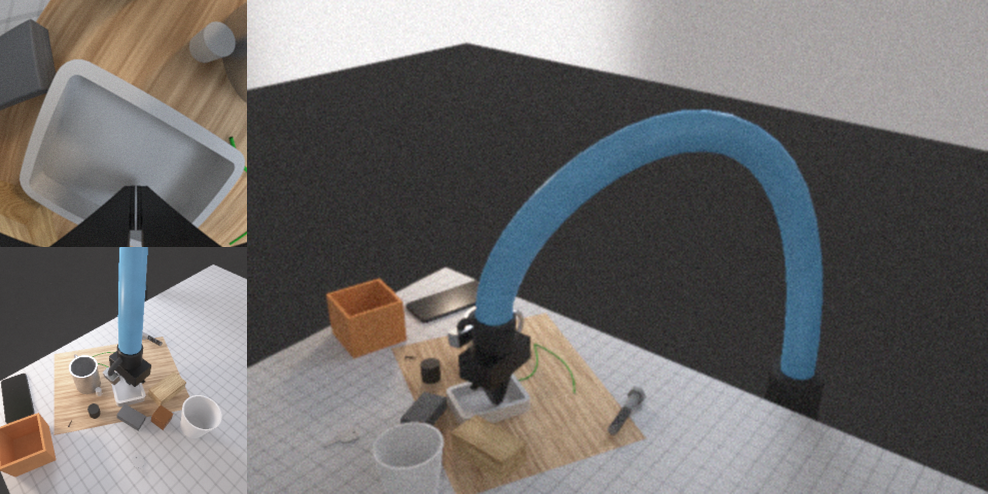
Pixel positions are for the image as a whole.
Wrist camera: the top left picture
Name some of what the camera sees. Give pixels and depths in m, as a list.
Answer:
- tray [121,149]: 0.094 m
- cap [212,42]: 0.062 m
- block [8,70]: 0.070 m

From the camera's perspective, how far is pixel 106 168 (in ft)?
0.320

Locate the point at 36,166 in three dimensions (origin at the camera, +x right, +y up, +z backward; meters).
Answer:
(-0.049, -0.025, -0.086)

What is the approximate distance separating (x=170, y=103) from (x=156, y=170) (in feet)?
0.129

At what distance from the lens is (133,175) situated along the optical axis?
9.7cm

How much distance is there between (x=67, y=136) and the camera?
95 millimetres

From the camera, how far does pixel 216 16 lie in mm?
78

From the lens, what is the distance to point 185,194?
3.88 inches

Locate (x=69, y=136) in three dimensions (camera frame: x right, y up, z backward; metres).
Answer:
(-0.031, -0.007, -0.095)

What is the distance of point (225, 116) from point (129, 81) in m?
0.061

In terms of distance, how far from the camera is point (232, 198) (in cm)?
10.1

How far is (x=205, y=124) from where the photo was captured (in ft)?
0.301

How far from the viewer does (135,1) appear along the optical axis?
0.080 m

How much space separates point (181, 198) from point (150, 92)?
70 millimetres
